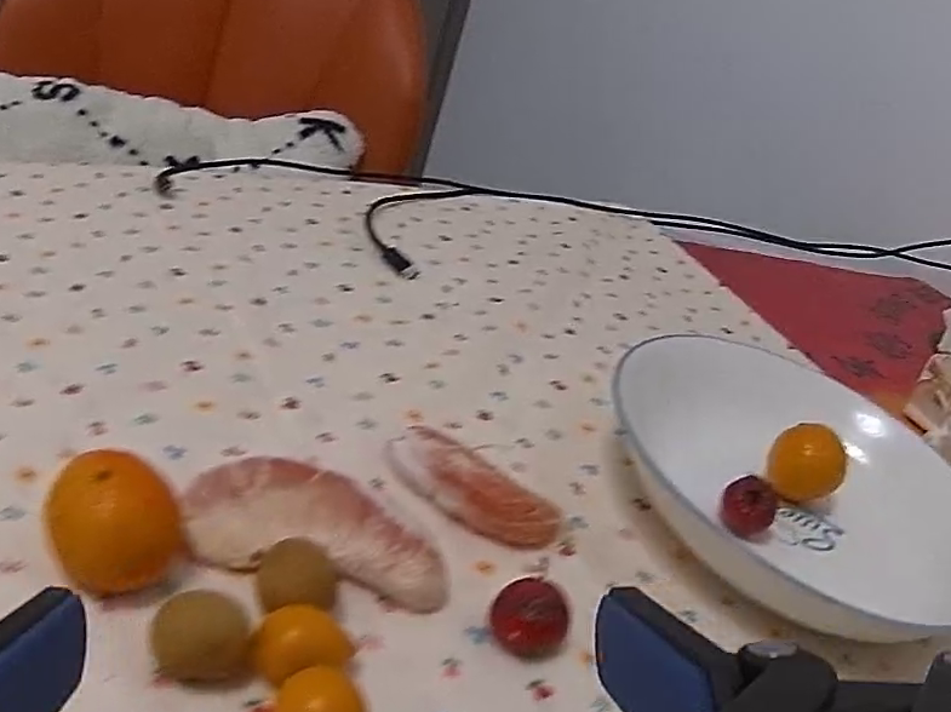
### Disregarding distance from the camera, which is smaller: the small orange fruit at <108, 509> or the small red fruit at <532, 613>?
The small red fruit

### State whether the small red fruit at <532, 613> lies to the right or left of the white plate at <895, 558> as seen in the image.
Left

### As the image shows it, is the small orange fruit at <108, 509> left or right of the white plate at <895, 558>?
Left

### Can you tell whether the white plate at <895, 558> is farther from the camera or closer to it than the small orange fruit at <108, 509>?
Farther

